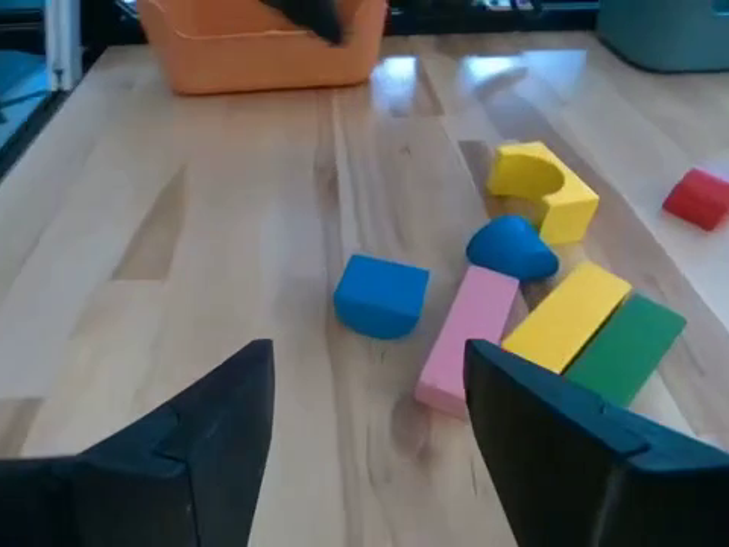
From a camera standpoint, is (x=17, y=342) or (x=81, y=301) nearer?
(x=17, y=342)

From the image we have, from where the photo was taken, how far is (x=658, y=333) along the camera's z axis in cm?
22.0

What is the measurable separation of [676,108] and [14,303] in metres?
0.478

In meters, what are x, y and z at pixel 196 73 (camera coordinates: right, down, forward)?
(-0.135, -0.161, 0.386)

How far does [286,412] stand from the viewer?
0.200 metres

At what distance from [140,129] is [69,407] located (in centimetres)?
24.3

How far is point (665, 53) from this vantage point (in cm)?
43.7

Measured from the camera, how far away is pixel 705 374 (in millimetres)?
222

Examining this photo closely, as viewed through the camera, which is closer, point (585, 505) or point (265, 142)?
point (585, 505)

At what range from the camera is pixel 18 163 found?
32.8cm

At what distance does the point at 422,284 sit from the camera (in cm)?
22.6

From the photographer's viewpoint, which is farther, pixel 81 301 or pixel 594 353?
pixel 81 301

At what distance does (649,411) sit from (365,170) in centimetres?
20.9

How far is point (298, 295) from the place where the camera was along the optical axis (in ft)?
0.811

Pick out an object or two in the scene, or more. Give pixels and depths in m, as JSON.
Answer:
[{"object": "orange bin", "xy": [263, 44], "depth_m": 0.378}]

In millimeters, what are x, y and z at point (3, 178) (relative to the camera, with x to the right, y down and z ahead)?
(-245, -65, 315)

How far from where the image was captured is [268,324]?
0.765 ft

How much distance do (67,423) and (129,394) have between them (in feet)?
0.084
